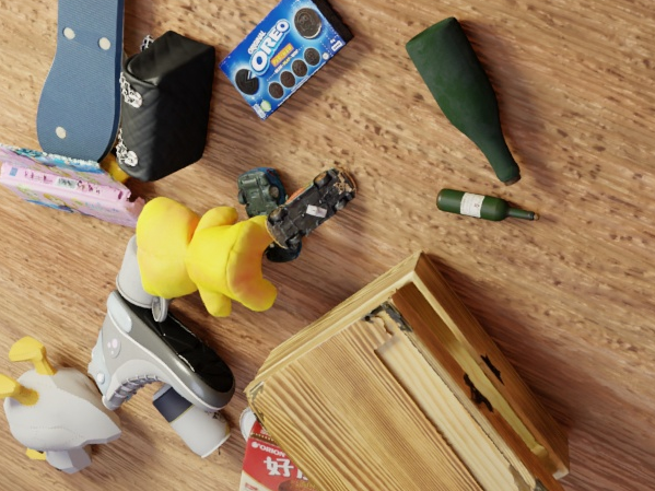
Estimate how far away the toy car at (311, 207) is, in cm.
114.5
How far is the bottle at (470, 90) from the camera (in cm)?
98.0
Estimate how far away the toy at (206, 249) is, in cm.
119.1
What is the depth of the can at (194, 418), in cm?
143.8
